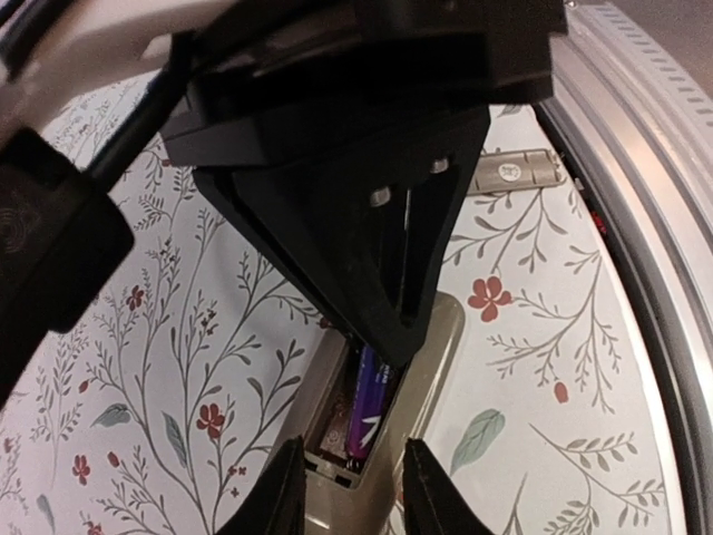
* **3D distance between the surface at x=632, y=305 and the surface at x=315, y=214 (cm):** 16.4
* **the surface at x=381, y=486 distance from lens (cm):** 11.3
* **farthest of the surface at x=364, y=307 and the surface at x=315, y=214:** surface at x=364, y=307
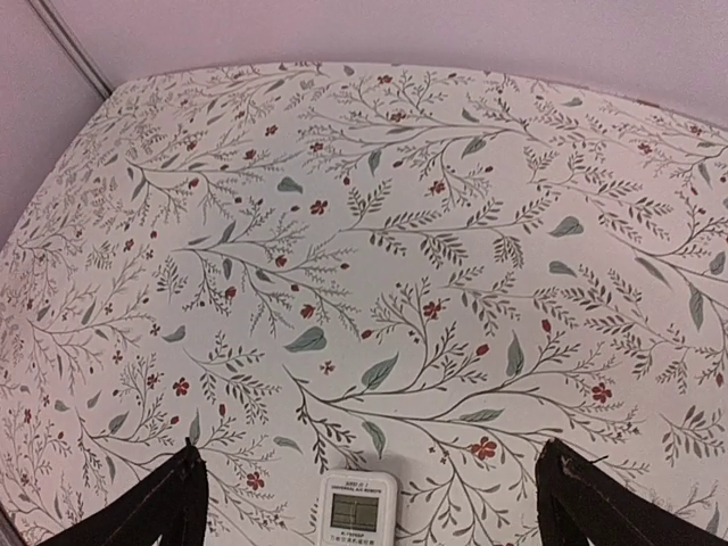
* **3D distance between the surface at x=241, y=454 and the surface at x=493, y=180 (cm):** 30.5
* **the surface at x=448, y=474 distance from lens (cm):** 22.5
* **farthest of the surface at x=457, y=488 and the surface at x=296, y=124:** surface at x=296, y=124
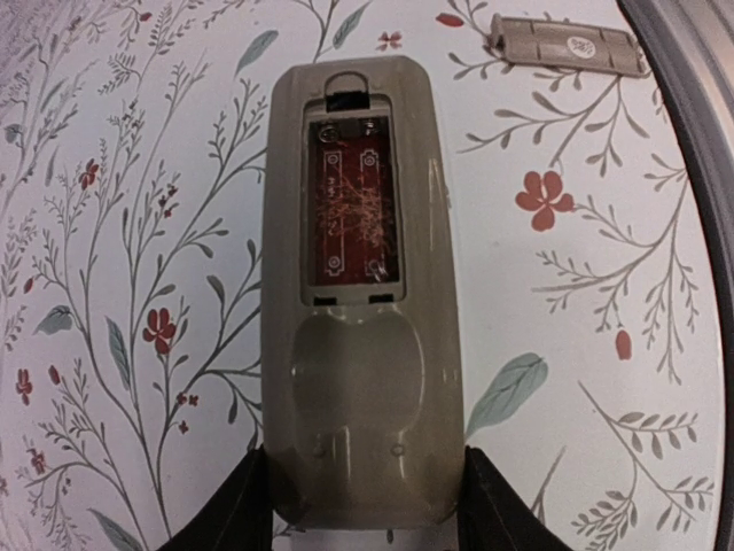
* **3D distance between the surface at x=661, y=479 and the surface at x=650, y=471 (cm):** 0.6
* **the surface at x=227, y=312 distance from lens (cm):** 11.7
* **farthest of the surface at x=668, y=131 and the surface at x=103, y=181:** surface at x=103, y=181
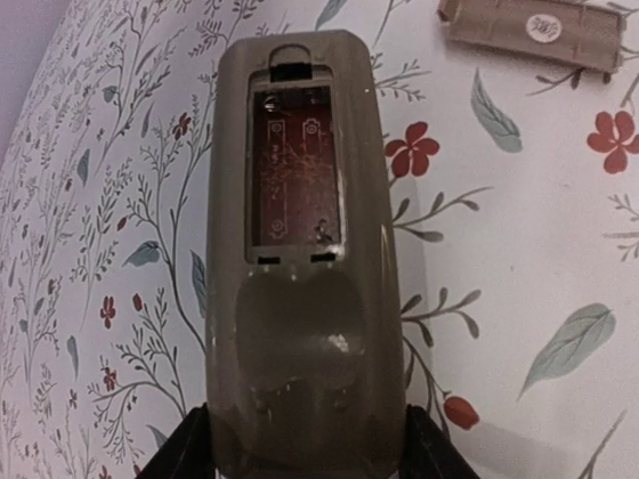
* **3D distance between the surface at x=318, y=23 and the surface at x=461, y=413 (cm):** 15.7
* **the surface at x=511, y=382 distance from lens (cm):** 8.8
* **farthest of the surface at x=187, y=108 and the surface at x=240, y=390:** surface at x=187, y=108
